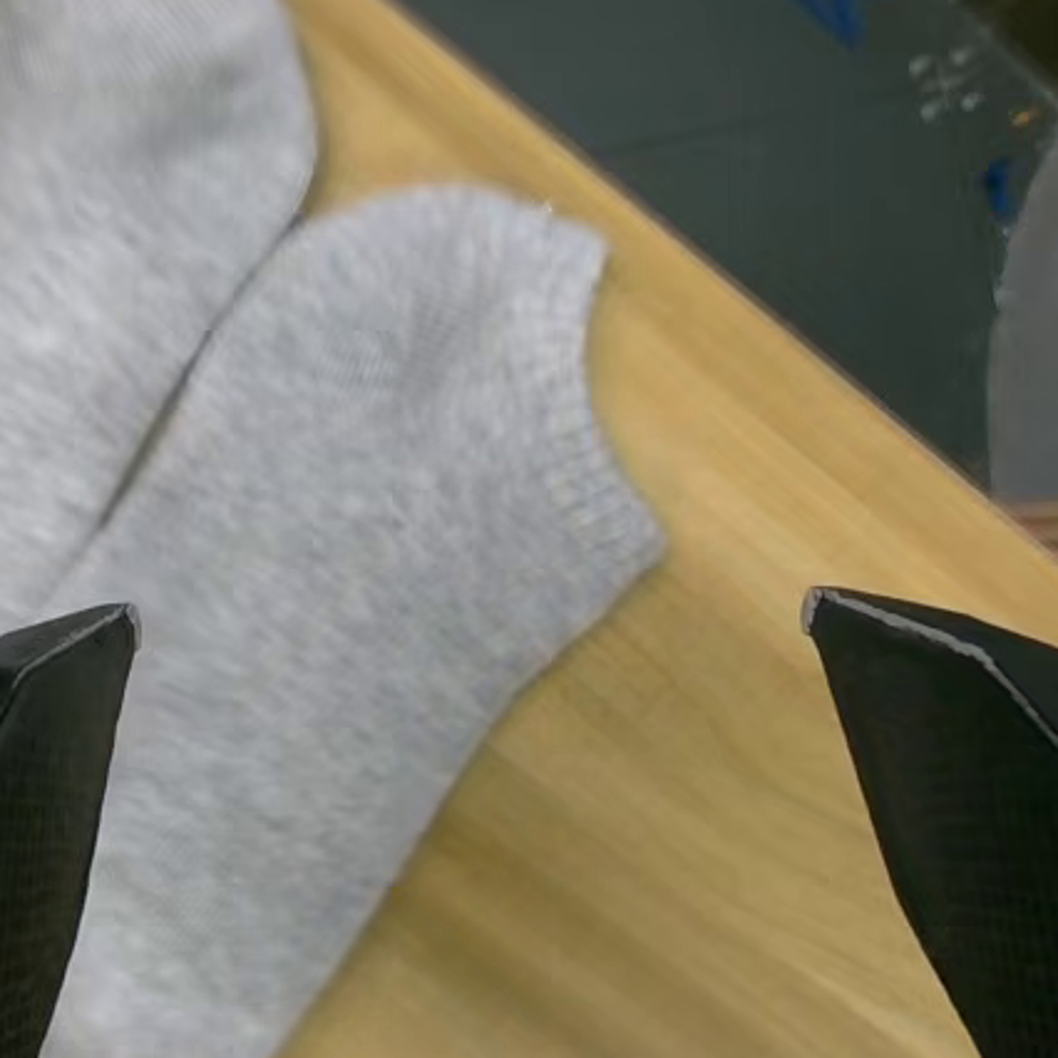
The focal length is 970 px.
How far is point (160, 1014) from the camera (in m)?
0.172
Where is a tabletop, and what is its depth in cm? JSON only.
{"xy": [766, 925], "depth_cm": 19.4}
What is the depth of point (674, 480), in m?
0.190
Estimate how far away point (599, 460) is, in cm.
18.5
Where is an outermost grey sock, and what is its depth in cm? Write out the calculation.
Location: (341, 651)
Opposite edges: (110, 525), (450, 788)
Size in the image = sqrt((450 - 110)**2 + (788 - 525)**2) = 430 px
True size ~ 7.9 cm
Distance from the camera = focal length * true size / size in the image = 970 * 7.9 / 430 = 17.8 cm
